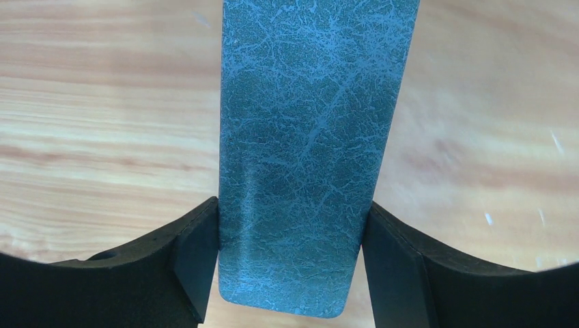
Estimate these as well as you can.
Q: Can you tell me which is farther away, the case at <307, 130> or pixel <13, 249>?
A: pixel <13, 249>
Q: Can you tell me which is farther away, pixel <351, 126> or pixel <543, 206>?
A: pixel <543, 206>
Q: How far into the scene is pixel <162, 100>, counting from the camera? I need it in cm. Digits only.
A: 17.2
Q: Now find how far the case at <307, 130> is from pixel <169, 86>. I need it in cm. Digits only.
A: 10.3
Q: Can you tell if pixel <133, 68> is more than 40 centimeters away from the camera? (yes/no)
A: No
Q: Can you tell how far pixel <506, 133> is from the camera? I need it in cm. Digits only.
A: 16.1
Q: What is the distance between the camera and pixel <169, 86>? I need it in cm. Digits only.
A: 16.9
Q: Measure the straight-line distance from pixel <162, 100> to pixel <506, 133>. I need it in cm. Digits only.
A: 19.6
